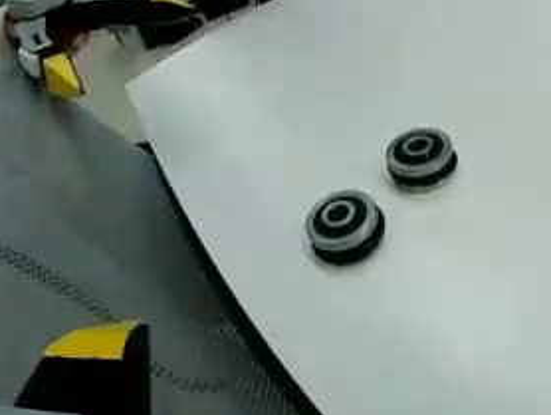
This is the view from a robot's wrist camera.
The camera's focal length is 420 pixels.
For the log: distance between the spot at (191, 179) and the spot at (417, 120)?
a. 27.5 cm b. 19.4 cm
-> b. 19.4 cm
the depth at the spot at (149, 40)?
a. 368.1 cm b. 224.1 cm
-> a. 368.1 cm
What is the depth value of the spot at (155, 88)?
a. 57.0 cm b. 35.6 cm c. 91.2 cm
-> a. 57.0 cm
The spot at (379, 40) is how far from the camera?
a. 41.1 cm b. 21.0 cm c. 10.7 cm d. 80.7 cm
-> a. 41.1 cm
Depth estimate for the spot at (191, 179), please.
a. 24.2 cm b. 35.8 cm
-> b. 35.8 cm
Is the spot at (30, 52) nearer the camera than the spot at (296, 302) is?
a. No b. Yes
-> a. No
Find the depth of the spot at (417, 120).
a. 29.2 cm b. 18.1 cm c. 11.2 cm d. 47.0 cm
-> a. 29.2 cm
